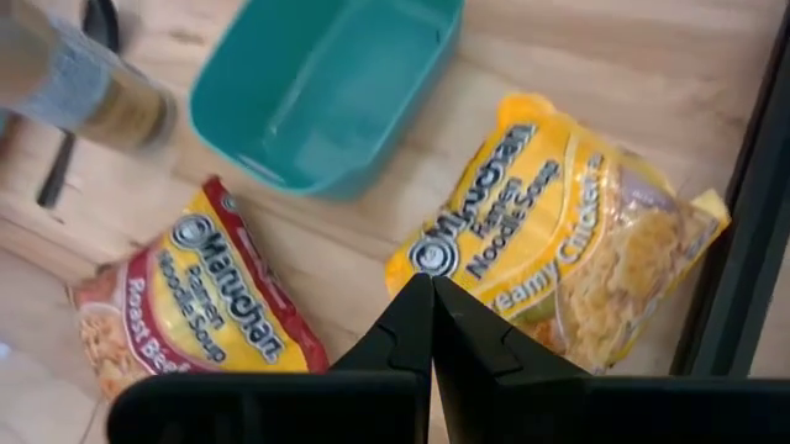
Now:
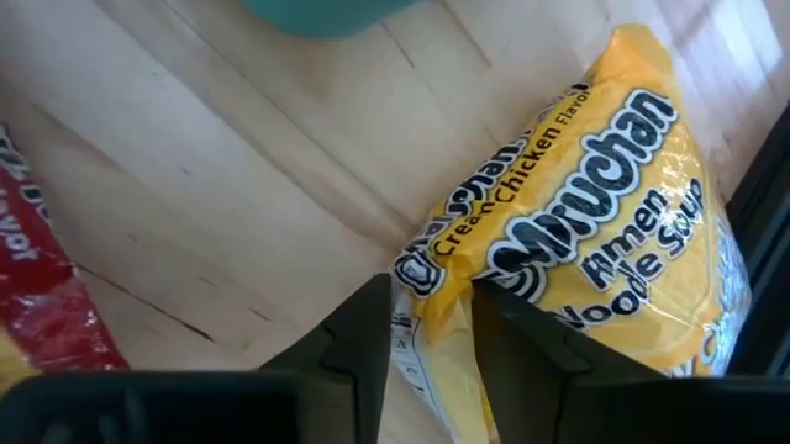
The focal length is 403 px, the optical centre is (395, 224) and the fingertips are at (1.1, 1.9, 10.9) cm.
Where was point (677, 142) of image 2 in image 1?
[533, 144]
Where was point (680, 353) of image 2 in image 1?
[545, 257]
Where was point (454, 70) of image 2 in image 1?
[434, 170]
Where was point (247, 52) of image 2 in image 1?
[336, 216]
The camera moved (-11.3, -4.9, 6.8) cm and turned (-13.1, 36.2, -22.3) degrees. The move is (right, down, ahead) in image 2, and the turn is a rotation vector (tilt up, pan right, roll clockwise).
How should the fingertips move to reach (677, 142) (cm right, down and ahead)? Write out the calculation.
In image 1: (533, 144)
Lens distortion: small
Without the rotation = (533, 144) rotated by (13.1, -36.2, 22.3) degrees = (316, 57)
Parallax in x = 316 - 677 = -361 px
Pixels from centre = 316 - 395 = -79 px
Depth = (focal length * move right - pixels from centre * move ahead) / parallax = (403 * (-11.3) - (-79) * 6.8) / (-361) = (-4553.9 - (-537.2)) / (-361) = -4016.7 / (-361) = 11.1 cm
Right of the camera = (x - centre x) * depth / focal length = (677 - 395) * 11.1 / 403 = 7.8 cm
Down from the camera = (y - centre y) * depth / focal length = (142 - 224) * 11.1 / 403 = -2.3 cm
Offset = (right, down, depth) - fingertips = (7.8, -2.3, 11.1) - (1.1, 1.9, 10.9) = (6.7, -4.2, 0.2) cm
Is that point where the fingertips would close? no
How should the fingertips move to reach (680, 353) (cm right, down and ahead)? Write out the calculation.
In image 1: (545, 257)
Lens distortion: small
Without the rotation = (545, 257) rotated by (13.1, -36.2, 22.3) degrees = (281, 167)
Parallax in x = 281 - 680 = -399 px
Pixels from centre = 281 - 395 = -114 px
Depth = (focal length * move right - pixels from centre * move ahead) / parallax = (403 * (-11.3) - (-114) * 6.8) / (-399) = (-4553.9 - (-775.2)) / (-399) = -3778.7 / (-399) = 9.5 cm
Right of the camera = (x - centre x) * depth / focal length = (680 - 395) * 9.5 / 403 = 6.7 cm
Down from the camera = (y - centre y) * depth / focal length = (353 - 224) * 9.5 / 403 = 3.0 cm
Offset = (right, down, depth) - fingertips = (6.7, 3.0, 9.5) - (1.1, 1.9, 10.9) = (5.6, 1.1, -1.4) cm
Is that point where the fingertips would close? no
